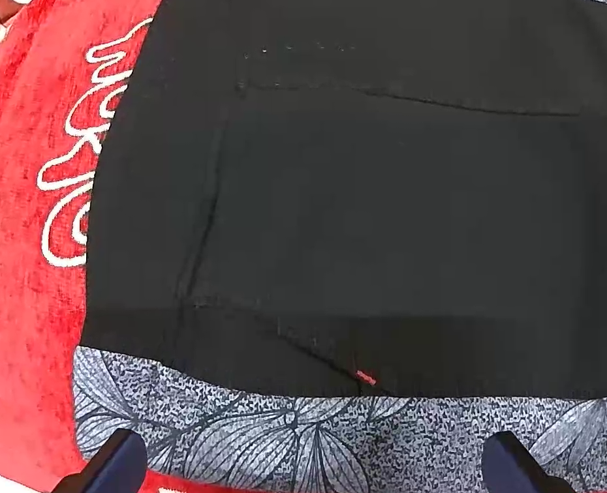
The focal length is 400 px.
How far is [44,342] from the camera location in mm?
183

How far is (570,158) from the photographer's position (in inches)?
6.64

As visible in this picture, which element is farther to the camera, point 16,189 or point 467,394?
point 16,189

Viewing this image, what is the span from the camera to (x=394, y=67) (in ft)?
0.611

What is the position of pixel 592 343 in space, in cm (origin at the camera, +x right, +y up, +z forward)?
(13.3, -3.9, 14.7)

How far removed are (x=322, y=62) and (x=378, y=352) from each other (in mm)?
141

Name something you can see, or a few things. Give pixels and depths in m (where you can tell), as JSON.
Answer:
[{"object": "pants", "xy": [439, 197], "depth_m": 0.167}, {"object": "grey band", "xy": [309, 445]}]

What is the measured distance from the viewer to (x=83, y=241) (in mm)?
189

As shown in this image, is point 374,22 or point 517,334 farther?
point 374,22

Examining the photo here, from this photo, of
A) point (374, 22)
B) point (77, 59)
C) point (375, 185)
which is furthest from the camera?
point (77, 59)

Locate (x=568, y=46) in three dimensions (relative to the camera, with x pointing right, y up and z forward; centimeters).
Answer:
(16.0, 13.3, 18.8)

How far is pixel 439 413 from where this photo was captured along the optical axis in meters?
0.146

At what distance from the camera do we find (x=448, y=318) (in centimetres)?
15.5

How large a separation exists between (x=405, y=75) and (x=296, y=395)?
6.24 inches

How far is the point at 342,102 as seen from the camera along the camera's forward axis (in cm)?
18.3

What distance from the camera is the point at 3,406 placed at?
186 millimetres

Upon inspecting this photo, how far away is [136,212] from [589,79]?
25.9 centimetres

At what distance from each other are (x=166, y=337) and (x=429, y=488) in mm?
131
